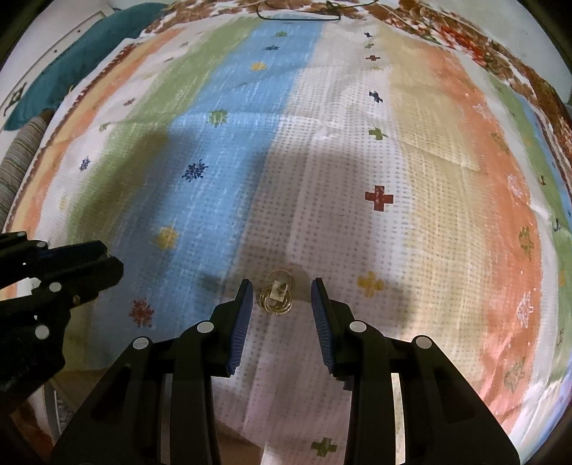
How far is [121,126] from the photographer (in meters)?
0.196

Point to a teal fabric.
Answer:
(71, 61)

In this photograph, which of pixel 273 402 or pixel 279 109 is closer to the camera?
pixel 273 402

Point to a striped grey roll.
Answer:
(18, 161)

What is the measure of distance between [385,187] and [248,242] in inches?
4.01

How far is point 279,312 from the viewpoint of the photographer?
0.122 metres

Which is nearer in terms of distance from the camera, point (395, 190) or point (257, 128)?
point (395, 190)

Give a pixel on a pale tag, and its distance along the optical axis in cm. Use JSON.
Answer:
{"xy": [276, 295], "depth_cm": 12.5}

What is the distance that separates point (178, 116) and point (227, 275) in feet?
0.579

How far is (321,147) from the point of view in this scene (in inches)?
6.16

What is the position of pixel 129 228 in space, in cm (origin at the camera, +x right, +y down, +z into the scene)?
(-12.8, -0.5, 14.8)

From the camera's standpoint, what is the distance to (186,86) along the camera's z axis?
21.0 cm

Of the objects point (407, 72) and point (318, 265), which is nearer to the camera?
point (318, 265)

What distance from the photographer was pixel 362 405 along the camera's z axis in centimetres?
4.3

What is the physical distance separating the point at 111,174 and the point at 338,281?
0.235 m

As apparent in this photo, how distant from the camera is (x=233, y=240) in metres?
0.139

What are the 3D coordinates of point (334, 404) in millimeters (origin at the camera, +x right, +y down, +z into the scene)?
(29, 101, 99)

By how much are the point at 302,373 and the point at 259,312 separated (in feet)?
0.147

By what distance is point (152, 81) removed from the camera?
0.229 metres

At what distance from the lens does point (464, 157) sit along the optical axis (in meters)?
0.151
